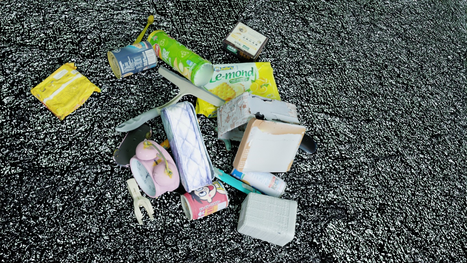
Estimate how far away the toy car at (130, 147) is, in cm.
80.5
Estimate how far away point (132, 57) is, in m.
0.869
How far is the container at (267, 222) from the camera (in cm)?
77.0
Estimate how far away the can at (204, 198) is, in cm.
76.5
